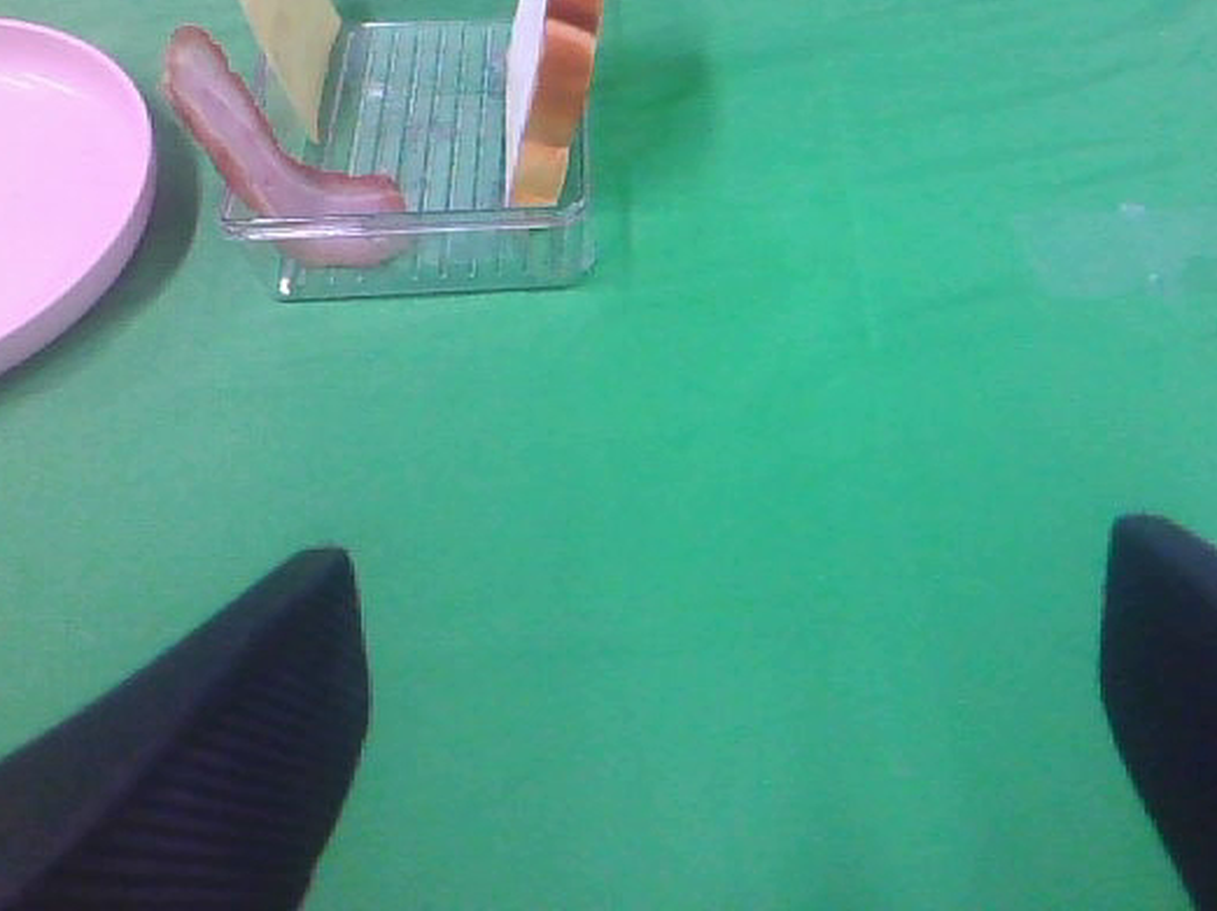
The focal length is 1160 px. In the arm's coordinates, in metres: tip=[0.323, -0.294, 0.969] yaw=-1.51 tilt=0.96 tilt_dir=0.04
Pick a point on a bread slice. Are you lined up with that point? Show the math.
Bread slice: at (558, 19)
Where the gripper would land if it went straight down: below the image
Offset right in the image ≈ -0.044 m
Offset up in the image ≈ 0.268 m
Image right, in the arm's axes = (cos(yaw), sin(yaw)) = (cos(-1.51), sin(-1.51)) = (0.061, -0.998)
Image up, in the arm's axes = (-sin(yaw), cos(yaw)) = (0.998, 0.061)
Move = offset right * image right + offset up * image up = -0.044 * (0.061, -0.998) + 0.268 * (0.998, 0.061) = (0.265, 0.060) m
Goal = tip + move = (0.323, -0.294) + (0.265, 0.060) = (0.588, -0.234) m
Length of the move = sqrt(0.265^2 + 0.060^2) = 0.272 m
Lined up (within 0.02 m)? 0.272 >= 0.02, so no
